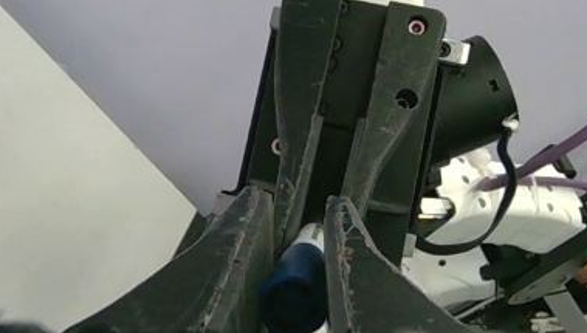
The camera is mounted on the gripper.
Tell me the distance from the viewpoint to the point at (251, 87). 34 inches.
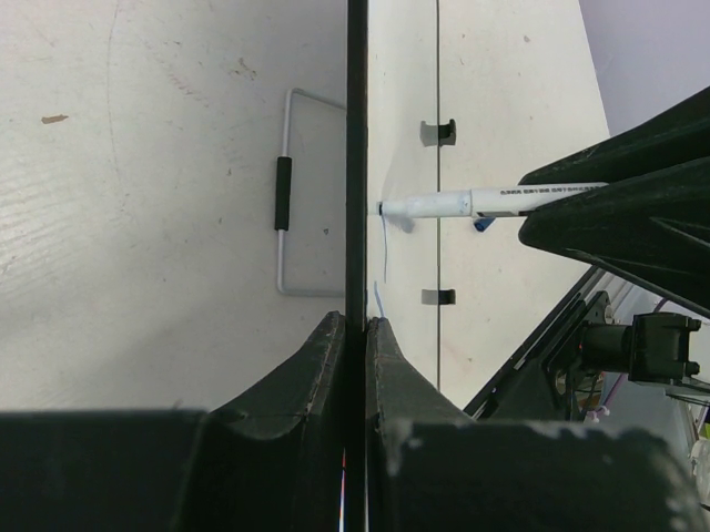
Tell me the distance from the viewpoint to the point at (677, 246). 6 inches.
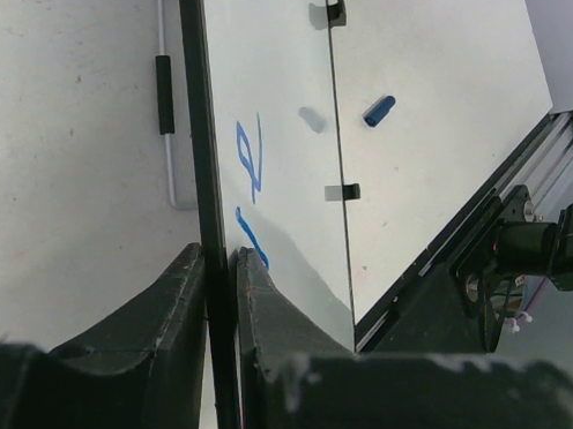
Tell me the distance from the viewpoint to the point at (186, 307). 4 inches.
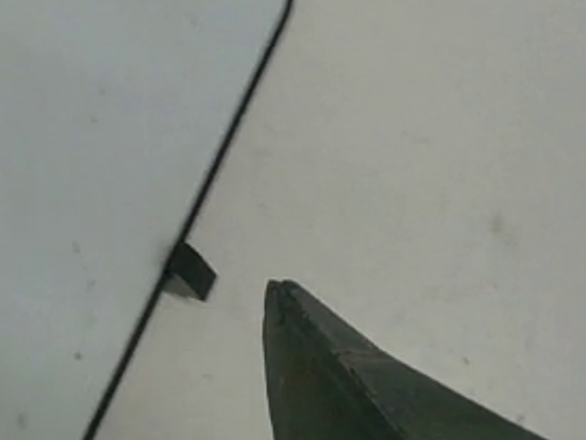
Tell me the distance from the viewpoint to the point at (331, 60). 17 inches.
